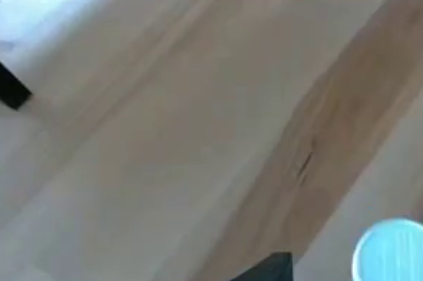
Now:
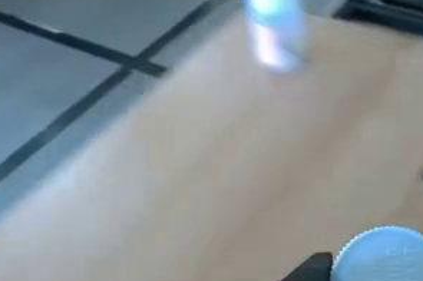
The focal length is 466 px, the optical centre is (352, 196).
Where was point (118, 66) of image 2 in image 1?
out of view
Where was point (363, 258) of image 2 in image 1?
moved
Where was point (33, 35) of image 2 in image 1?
out of view
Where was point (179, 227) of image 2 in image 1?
out of view
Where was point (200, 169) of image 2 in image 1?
out of view
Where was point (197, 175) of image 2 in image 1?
out of view
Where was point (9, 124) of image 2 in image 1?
out of view
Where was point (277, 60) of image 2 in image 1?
out of view
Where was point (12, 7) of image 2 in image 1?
out of view
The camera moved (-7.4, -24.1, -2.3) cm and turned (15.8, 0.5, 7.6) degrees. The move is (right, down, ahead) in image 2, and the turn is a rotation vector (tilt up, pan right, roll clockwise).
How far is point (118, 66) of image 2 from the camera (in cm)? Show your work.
Match in image 1: out of view, so can't triangulate
Estimated depth ≈ 194.3 cm
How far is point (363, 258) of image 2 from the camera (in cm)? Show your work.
Match in image 1: it moved, so can't triangulate
Estimated depth ≈ 9.6 cm
